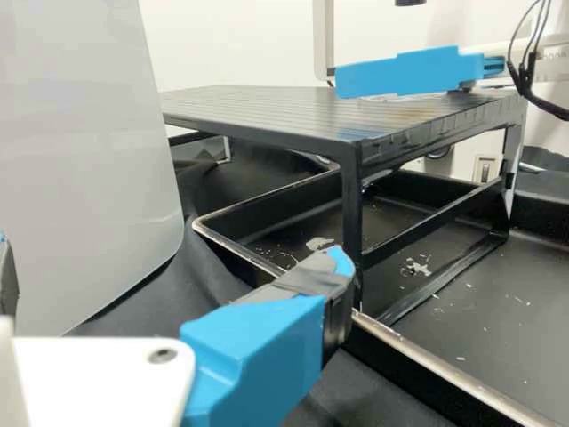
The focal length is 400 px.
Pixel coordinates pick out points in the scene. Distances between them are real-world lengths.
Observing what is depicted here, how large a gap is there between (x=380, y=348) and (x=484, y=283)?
0.508 ft

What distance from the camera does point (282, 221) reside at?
1.585ft

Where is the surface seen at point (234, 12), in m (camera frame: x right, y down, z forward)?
(-0.115, -0.484, 0.962)

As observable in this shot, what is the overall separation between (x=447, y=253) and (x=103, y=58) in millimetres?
355

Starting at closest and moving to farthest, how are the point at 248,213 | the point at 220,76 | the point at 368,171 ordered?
1. the point at 368,171
2. the point at 248,213
3. the point at 220,76

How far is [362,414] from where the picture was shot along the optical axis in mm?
235

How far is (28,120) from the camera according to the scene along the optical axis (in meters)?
0.273

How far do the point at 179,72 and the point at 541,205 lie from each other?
0.867 m

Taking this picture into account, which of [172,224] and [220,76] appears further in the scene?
[220,76]

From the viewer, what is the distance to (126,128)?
34.6 centimetres

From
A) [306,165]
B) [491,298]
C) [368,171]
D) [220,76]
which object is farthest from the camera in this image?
[220,76]

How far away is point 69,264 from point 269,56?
814mm

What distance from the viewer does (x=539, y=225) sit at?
0.400 meters

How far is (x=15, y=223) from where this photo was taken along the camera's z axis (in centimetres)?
27.6

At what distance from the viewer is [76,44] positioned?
29.6cm

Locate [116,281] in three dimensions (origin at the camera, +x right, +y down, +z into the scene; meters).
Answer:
(-0.147, 0.059, 0.356)

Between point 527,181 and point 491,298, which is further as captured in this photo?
point 527,181

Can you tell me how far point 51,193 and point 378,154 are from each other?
23.4 centimetres

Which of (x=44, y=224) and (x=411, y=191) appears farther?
(x=411, y=191)

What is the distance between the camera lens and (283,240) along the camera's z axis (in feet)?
1.479

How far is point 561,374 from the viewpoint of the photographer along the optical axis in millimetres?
254

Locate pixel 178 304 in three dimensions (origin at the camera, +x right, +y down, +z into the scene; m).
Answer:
(-0.091, 0.079, 0.350)

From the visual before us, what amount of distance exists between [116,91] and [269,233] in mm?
222
